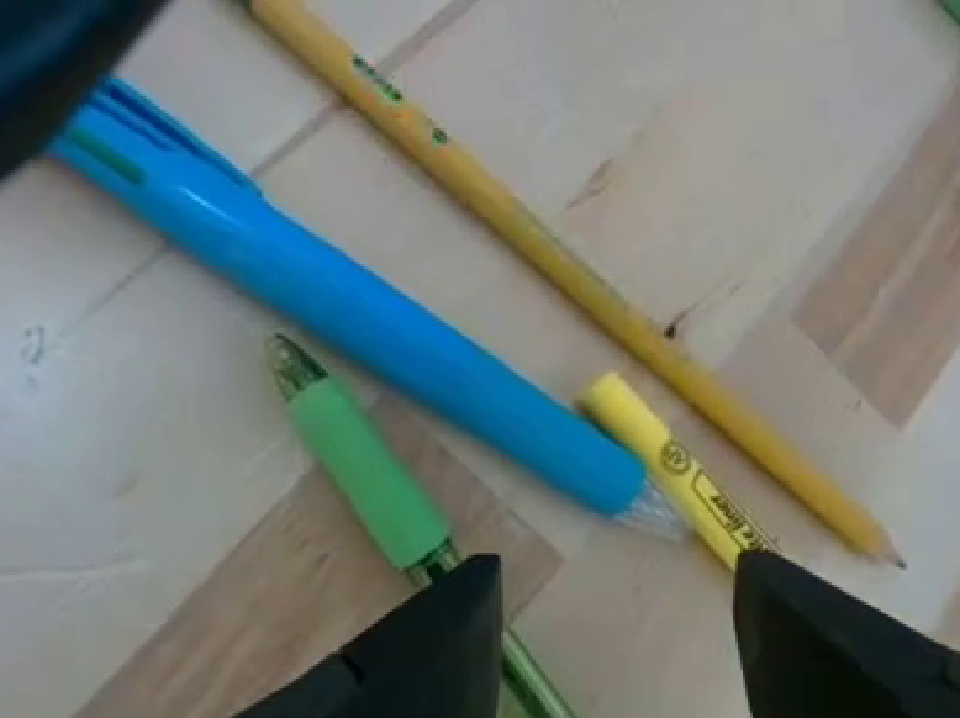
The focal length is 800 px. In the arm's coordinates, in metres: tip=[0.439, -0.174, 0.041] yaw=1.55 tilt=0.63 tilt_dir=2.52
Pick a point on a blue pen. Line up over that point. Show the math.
Blue pen: at (127, 144)
Going straight down, the gripper lands at: (517, 589)
Offset right in the picture ≈ -0.069 m
Offset up in the picture ≈ 0.070 m
Picture right, in the arm's axes = (cos(yaw), sin(yaw)) = (cos(1.55), sin(1.55)) = (0.021, 1.000)
Picture up, in the arm's axes = (-sin(yaw), cos(yaw)) = (-1.000, 0.021)
Move = offset right × picture right + offset up × picture up = -0.069 × (0.021, 1.000) + 0.070 × (-1.000, 0.021) = (-0.071, -0.068) m
New position = tip + move = (0.439, -0.174) + (-0.071, -0.068) = (0.368, -0.242) m
Length of the move = √((-0.071)² + (-0.068)²) = 0.098 m
Lined up before the move (within 0.02 m)? 0.098 ≥ 0.02, so no
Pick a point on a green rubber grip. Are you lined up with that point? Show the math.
Green rubber grip: at (405, 521)
Going straight down, the gripper lands at: (517, 589)
Offset right in the picture ≈ -0.023 m
Offset up in the picture ≈ 0.012 m
Picture right, in the arm's axes = (cos(yaw), sin(yaw)) = (cos(1.55), sin(1.55)) = (0.021, 1.000)
Picture up, in the arm's axes = (-sin(yaw), cos(yaw)) = (-1.000, 0.021)
Move = offset right × picture right + offset up × picture up = -0.023 × (0.021, 1.000) + 0.012 × (-1.000, 0.021) = (-0.012, -0.023) m
New position = tip + move = (0.439, -0.174) + (-0.012, -0.023) = (0.427, -0.197) m
Length of the move = √((-0.012)² + (-0.023)²) = 0.026 m
Lined up (within 0.02 m)? 0.026 ≥ 0.02, so no
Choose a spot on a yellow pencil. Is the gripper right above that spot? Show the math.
Yellow pencil: at (373, 94)
Going straight down, the gripper lands at: (517, 589)
Offset right in the picture ≈ -0.031 m
Offset up in the picture ≈ 0.090 m
Picture right, in the arm's axes = (cos(yaw), sin(yaw)) = (cos(1.55), sin(1.55)) = (0.021, 1.000)
Picture up, in the arm's axes = (-sin(yaw), cos(yaw)) = (-1.000, 0.021)
Move = offset right × picture right + offset up × picture up = -0.031 × (0.021, 1.000) + 0.090 × (-1.000, 0.021) = (-0.091, -0.029) m
New position = tip + move = (0.439, -0.174) + (-0.091, -0.029) = (0.348, -0.203) m
Length of the move = √((-0.091)² + (-0.029)²) = 0.096 m
Lined up (within 0.02 m)? 0.096 ≥ 0.02, so no
